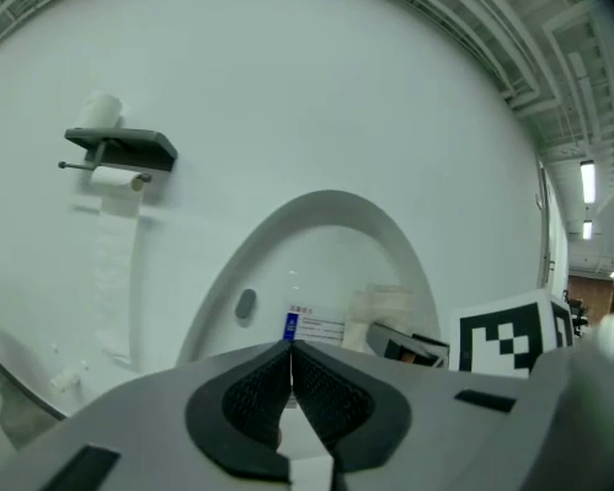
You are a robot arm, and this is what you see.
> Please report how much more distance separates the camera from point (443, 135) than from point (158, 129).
0.245 metres
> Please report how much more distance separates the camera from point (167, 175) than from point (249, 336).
0.120 metres
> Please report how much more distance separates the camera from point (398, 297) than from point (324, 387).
0.127 metres
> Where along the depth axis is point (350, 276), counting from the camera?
0.288 metres
